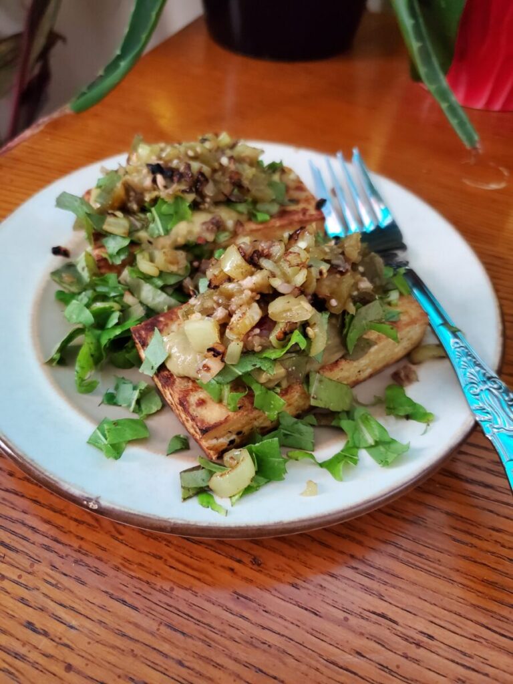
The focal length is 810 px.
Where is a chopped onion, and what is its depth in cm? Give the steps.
Pixel: (233, 474)
Endpoints: (218, 495), (249, 453)
Size in pixels = √((249 − 218)² + (495 − 453)²) = 52 px
Actual size ≈ 1.9 cm
Distance = focal length × actual size ÷ size in pixels = 810 × 1.9 ÷ 52 = 29.6 cm
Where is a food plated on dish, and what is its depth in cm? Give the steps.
Pixel: (232, 314)
Endpoints: (93, 188), (394, 459)
Size in pixels = √((394 − 93)² + (459 − 188)²) = 405 px
Actual size ≈ 16.5 cm
Distance = focal length × actual size ÷ size in pixels = 810 × 16.5 ÷ 405 = 33.0 cm
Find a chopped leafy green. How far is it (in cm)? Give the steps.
Pixel: (87, 362)
Endpoints: (82, 393), (92, 329)
Size in pixels = √((92 − 82)² + (393 − 329)²) = 65 px
Actual size ≈ 2.7 cm
Distance = focal length × actual size ÷ size in pixels = 810 × 2.7 ÷ 65 = 33.6 cm
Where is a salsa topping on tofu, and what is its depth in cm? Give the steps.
Pixel: (282, 310)
Endpoints: (165, 347), (395, 276)
Size in pixels = √((395 − 165)² + (347 − 276)²) = 241 px
Actual size ≈ 9.4 cm
Distance = focal length × actual size ÷ size in pixels = 810 × 9.4 ÷ 241 = 31.6 cm
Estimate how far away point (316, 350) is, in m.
0.310
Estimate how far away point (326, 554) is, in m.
0.287
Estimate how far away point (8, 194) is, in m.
0.434
